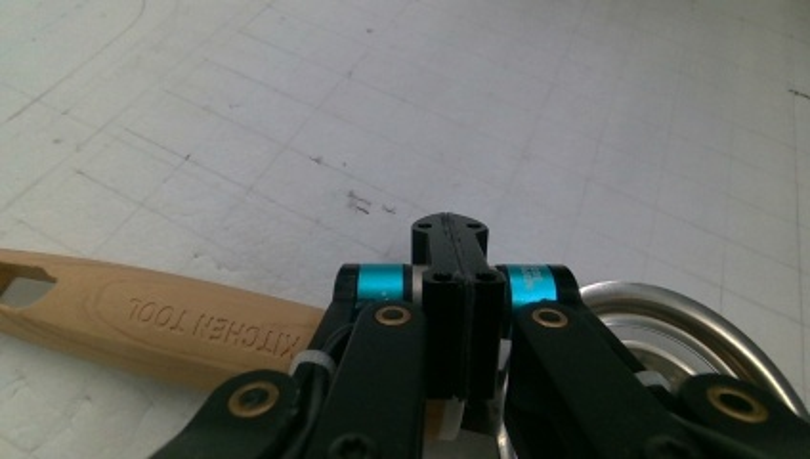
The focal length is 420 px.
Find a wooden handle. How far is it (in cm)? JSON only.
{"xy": [190, 331], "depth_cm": 8.9}
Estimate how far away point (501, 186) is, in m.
0.14
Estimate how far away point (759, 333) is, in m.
0.12
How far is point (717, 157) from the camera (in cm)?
15.5
